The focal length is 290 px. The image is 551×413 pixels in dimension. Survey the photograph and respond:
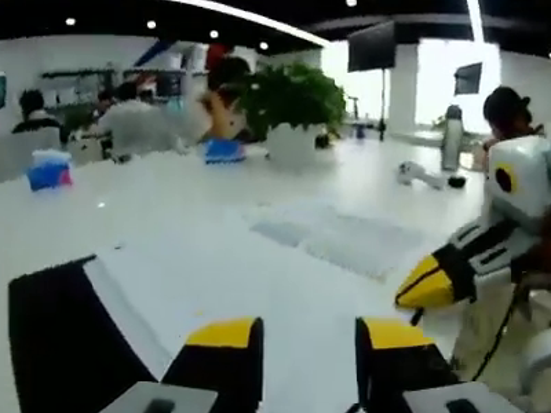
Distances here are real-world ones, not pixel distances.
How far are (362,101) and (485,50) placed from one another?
2687 mm

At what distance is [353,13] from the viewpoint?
440.6 cm

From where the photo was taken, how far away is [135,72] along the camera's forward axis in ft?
14.936

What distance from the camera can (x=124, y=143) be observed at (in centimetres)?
230.3

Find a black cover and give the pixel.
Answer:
[64,350]

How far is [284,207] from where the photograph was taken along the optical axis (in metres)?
0.476

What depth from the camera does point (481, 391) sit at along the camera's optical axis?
0.049m

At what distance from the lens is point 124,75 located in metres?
4.432

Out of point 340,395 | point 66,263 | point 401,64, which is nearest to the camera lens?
point 340,395

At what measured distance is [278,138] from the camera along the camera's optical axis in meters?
0.834

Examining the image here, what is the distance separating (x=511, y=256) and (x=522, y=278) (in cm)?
3.0

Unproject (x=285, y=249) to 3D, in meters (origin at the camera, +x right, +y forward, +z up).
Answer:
(0.011, 0.328, -0.049)

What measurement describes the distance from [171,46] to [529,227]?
6093mm

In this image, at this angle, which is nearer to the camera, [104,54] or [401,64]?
[104,54]

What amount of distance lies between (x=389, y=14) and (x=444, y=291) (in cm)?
555.6

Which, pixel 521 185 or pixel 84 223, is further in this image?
pixel 84 223

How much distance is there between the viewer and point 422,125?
4.681m

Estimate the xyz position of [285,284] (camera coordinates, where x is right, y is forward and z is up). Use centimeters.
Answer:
(0.9, 26.5, -7.2)
